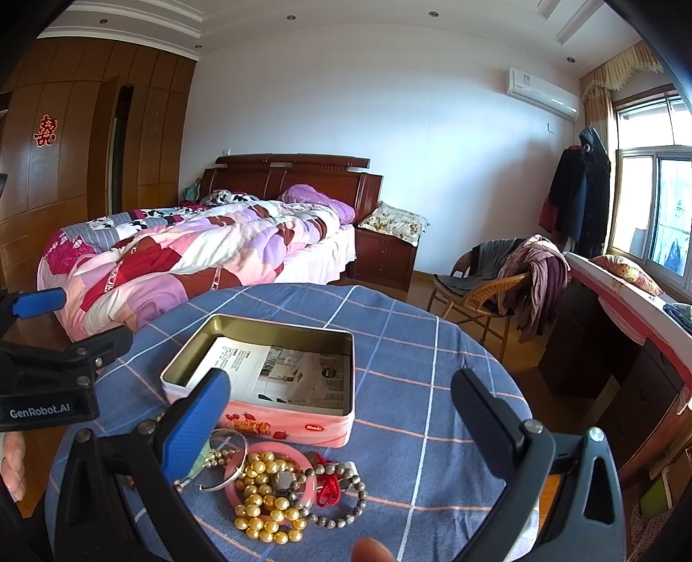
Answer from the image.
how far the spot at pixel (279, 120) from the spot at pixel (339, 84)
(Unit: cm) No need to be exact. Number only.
75

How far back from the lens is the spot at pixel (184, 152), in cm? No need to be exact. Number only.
277

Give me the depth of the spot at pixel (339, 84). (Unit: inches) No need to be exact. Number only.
79

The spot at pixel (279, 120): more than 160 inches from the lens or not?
No

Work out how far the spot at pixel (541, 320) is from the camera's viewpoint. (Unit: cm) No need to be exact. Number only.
89

